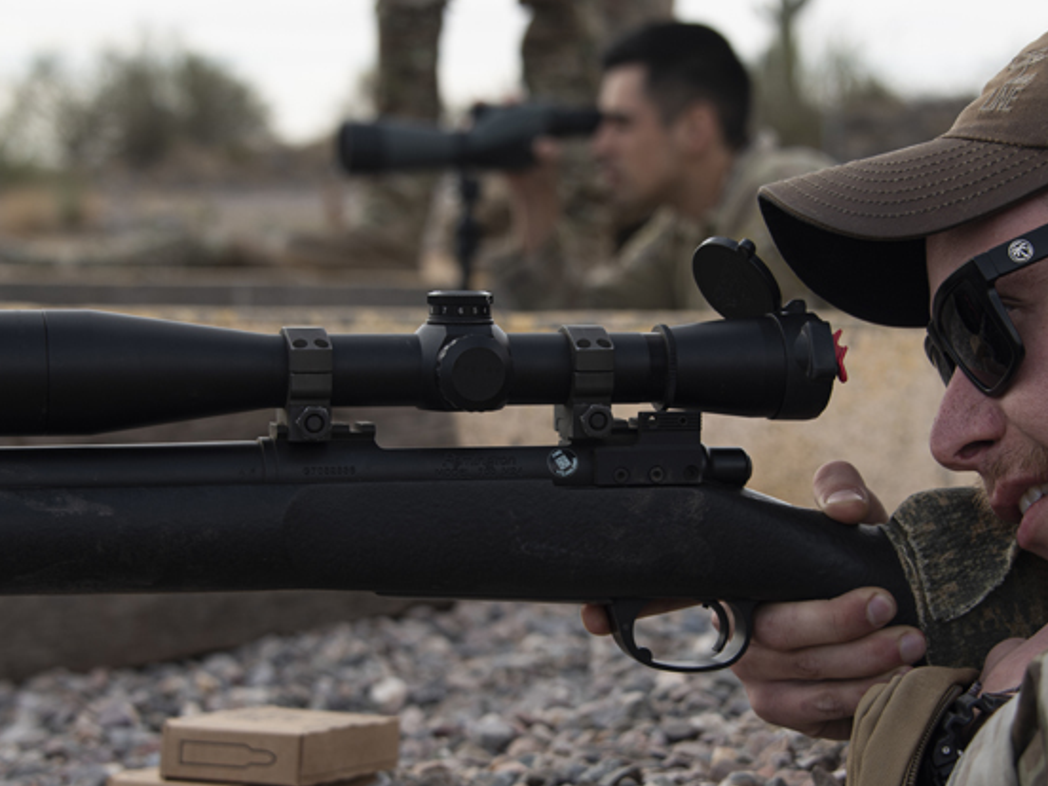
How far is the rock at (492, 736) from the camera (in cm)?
342.6
